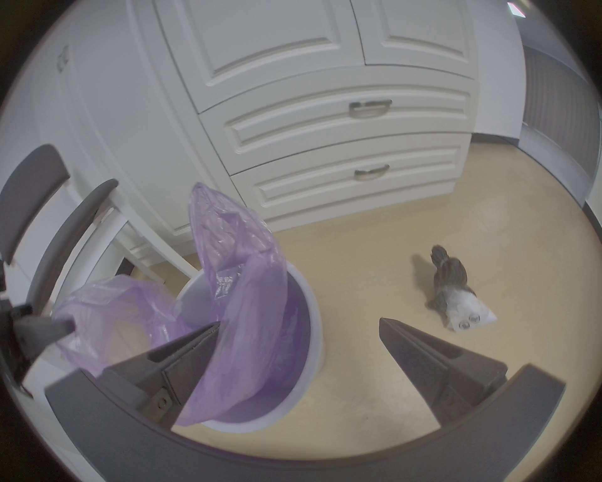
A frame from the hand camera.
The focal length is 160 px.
From the viewpoint of this photo, pixel (x=361, y=337) is 31.8 centimetres away.
The scene depth at pixel (x=340, y=95) is 28.1 centimetres.
The camera sees pixel (x=166, y=206) at a depth of 45.0 centimetres.
Relative to the camera, pixel (x=306, y=294) sits at a depth of 16.6 centimetres.
